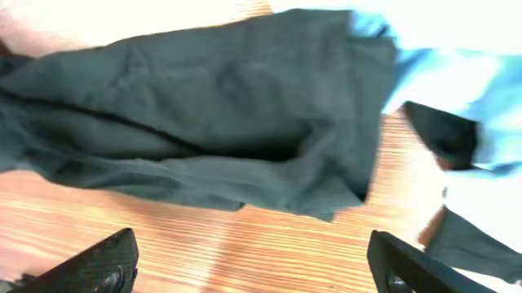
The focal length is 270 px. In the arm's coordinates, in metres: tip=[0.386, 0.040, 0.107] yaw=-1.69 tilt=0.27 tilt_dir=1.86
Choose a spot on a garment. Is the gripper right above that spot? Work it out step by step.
Garment: at (216, 117)
Where the gripper would land: (295, 124)
Error right in the image ≈ -0.059 m
Error up in the image ≈ -0.004 m
Image right, in the arm's axes = (cos(yaw), sin(yaw)) = (cos(-1.69), sin(-1.69)) = (-0.119, -0.993)
Image up, in the arm's axes = (-sin(yaw), cos(yaw)) = (0.993, -0.119)
Move = error right × image right + error up × image up = -0.059 × (-0.119, -0.993) + (-0.004) × (0.993, -0.119) = (0.003, 0.059) m
New position = tip + move = (0.386, 0.040) + (0.003, 0.059) = (0.389, 0.099) m
Length of the move = √(0.003² + 0.059²) = 0.059 m
Lined up (within 0.02 m)? 0.059 ≥ 0.02, so no
